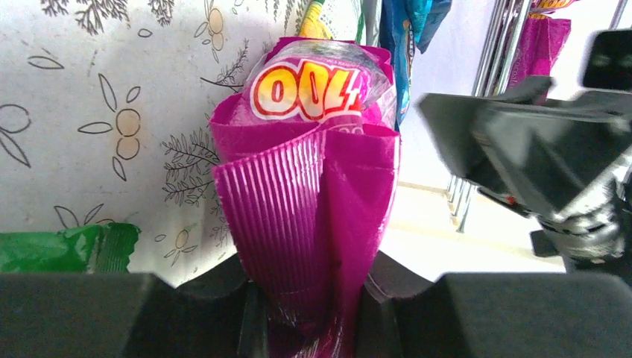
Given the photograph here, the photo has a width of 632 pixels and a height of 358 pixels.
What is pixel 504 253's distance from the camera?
0.442 meters

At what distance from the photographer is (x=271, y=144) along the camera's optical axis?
0.077 m

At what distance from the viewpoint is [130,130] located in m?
0.102

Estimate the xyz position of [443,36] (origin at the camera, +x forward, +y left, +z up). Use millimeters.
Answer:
(635, -250, 290)

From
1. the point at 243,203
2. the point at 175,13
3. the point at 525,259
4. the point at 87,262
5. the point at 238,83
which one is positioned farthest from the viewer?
the point at 525,259

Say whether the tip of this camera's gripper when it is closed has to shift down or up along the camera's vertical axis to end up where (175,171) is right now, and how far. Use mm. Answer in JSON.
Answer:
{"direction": "up", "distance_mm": 23}

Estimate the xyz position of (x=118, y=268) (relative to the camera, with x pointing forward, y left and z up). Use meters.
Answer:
(0.105, 0.066, -0.028)

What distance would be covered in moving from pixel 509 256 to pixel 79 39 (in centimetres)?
50.6

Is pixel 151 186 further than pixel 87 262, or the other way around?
pixel 151 186

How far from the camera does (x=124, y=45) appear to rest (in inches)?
3.68

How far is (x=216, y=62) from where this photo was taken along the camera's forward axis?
5.48 inches

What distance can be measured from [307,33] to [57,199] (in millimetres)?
177

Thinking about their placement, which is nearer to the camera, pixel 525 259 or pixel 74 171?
pixel 74 171

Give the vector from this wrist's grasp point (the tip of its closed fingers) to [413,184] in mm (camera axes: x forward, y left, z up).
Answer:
(490, -193, 15)

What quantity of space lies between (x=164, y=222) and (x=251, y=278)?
2.60 inches

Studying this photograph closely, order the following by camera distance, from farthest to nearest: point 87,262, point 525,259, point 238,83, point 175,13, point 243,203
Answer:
point 525,259
point 238,83
point 175,13
point 87,262
point 243,203

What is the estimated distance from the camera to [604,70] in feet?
0.768

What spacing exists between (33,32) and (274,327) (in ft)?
0.297

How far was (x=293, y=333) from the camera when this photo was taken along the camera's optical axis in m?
0.087

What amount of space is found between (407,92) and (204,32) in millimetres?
373

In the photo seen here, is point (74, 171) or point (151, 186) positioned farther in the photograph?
point (151, 186)

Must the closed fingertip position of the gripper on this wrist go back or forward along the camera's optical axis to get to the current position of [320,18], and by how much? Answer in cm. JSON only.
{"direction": "forward", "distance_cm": 6.2}

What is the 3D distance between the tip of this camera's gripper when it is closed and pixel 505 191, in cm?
14.8

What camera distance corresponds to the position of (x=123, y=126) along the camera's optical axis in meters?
0.099

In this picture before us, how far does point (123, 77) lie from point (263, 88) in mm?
43

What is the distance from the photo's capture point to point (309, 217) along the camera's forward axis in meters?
0.074

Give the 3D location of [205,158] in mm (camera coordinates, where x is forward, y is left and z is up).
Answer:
(144, 51, 11)
